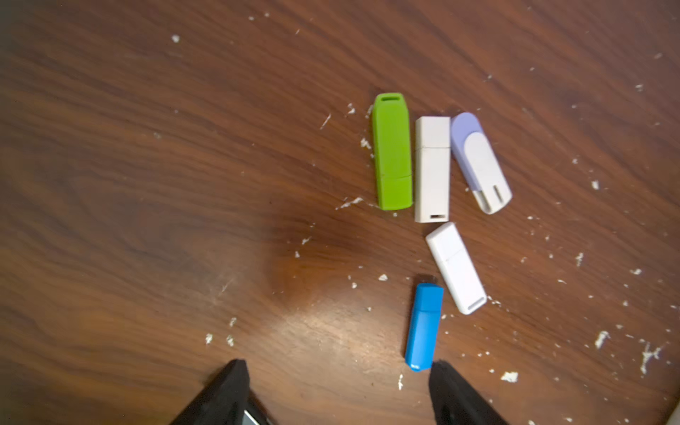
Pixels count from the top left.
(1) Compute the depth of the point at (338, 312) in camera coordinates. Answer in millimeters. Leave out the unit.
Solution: 143
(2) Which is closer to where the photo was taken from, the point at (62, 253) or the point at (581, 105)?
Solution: point at (62, 253)
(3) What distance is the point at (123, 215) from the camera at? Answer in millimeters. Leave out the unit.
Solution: 115
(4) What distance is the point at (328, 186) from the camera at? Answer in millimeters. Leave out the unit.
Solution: 133
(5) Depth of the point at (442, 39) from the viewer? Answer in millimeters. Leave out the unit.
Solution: 135
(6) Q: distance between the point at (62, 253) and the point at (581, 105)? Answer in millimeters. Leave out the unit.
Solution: 309
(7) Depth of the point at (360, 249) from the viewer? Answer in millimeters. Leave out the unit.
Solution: 141
